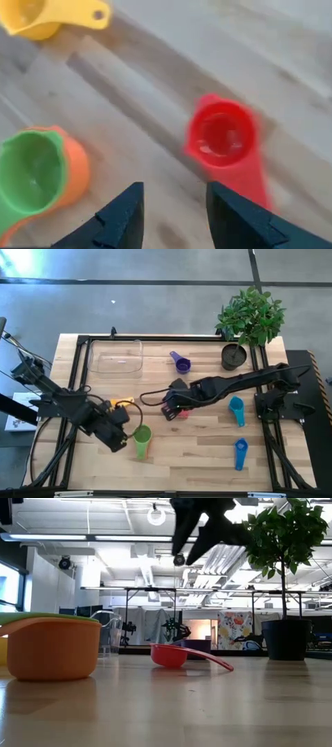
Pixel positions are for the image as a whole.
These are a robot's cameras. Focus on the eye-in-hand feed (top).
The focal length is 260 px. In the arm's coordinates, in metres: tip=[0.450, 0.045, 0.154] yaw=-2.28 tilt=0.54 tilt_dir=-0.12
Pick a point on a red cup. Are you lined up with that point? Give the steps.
Red cup: pixel (221, 138)
Going straight down, the gripper lands at: (216, 180)
Error right in the image ≈ 0.006 m
Error up in the image ≈ 0.041 m
Image right, in the arm's axes = (cos(yaw), sin(yaw)) = (cos(-2.28), sin(-2.28)) = (-0.651, -0.759)
Image up, in the arm's axes = (-sin(yaw), cos(yaw)) = (0.759, -0.651)
Move = error right × image right + error up × image up = 0.006 × (-0.651, -0.759) + 0.041 × (0.759, -0.651) = (0.027, -0.031) m
New position = tip + move = (0.450, 0.045) + (0.027, -0.031) = (0.477, 0.014) m
Length of the move = √(0.027² + (-0.031)²) = 0.041 m
Lined up (within 0.02 m)? 0.041 ≥ 0.02, so no
